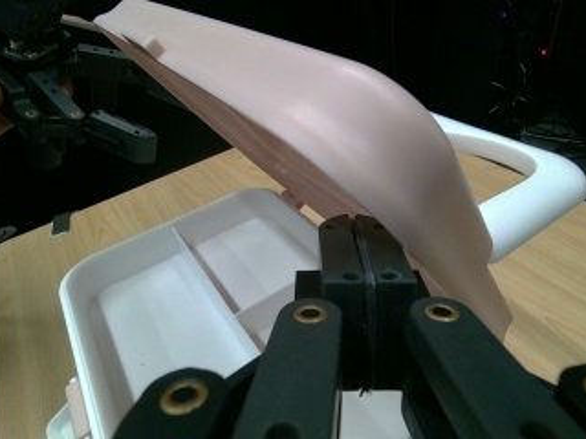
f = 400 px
Query: Give me the range from the camera to the spot at column 271, row 125. Use metres.
Result: 0.087 m
Query: Tell me if the spot at column 156, row 313 is beyond 0.2 m from the camera. Answer yes or no.
Result: Yes
Query: Which one is farther, camera-wise: the spot at column 44, row 289 or the spot at column 400, row 311?
Result: The spot at column 44, row 289
Query: Depth estimate for the spot at column 447, row 194, please. Use metres.
Result: 0.086 m
Query: I need to know: is the spot at column 94, row 273 nearer the camera than the spot at column 528, row 39 is? Answer yes or no.
Result: Yes
